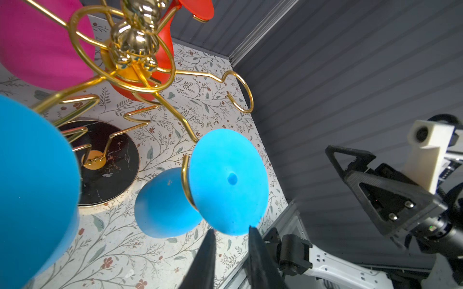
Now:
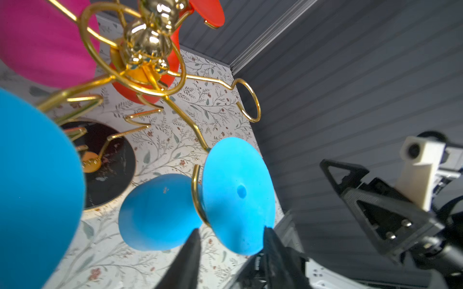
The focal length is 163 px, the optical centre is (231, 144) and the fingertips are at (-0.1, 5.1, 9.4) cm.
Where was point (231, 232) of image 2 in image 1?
[221, 216]
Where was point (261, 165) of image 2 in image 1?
[254, 154]
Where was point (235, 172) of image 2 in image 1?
[225, 161]
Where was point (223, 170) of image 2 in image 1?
[212, 159]
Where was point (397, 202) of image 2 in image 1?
[401, 185]
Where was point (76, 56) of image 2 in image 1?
[72, 59]
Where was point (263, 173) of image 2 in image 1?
[255, 161]
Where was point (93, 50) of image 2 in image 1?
[82, 53]
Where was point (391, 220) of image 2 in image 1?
[395, 202]
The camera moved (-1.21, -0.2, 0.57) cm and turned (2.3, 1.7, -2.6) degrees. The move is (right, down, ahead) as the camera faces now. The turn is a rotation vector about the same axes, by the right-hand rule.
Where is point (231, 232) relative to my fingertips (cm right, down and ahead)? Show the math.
Same point in image 1: (221, 216)
Lens distortion: small
Without the rotation = (221, 216) rotated by (-2.3, -1.7, 2.6) degrees = (212, 224)
Shift in x = 212 - 231 = -19 px
Pixels from centre = 212 - 231 = -19 px
Depth = (focal length · move right - pixels from centre · move ahead) / shift = (163 · (-1.21) - (-19) · 0.57) / (-19) = (-197.23 - (-10.83)) / (-19) = -186.4 / (-19) = 9.8 cm
Right of the camera ≈ 0.0 cm
Down from the camera ≈ 5.0 cm
From the fingertips = (right, down, depth) - fingertips = (0.0, 5.0, 9.8) - (-0.1, 5.1, 9.4) = (0.1, -0.1, 0.4) cm
Between the fingers? yes
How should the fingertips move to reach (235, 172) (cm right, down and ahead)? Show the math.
Same point in image 1: (225, 161)
Lens distortion: small
Without the rotation = (225, 161) rotated by (-2.3, -1.7, 2.6) degrees = (219, 167)
Shift in x = 219 - 235 = -16 px
Pixels from centre = 219 - 231 = -12 px
Depth = (focal length · move right - pixels from centre · move ahead) / shift = (163 · (-1.21) - (-12) · 0.57) / (-16) = (-197.23 - (-6.84)) / (-16) = -190.39 / (-16) = 11.9 cm
Right of the camera = (x - centre x) · depth / focal length = (235 - 231) · 11.9 / 163 = 0.3 cm
Down from the camera = (y - centre y) · depth / focal length = (172 - 144) · 11.9 / 163 = 2.0 cm
From the fingertips = (right, down, depth) - fingertips = (0.3, 2.0, 11.9) - (-0.1, 5.1, 9.4) = (0.4, -3.1, 2.5) cm
Between the fingers? no
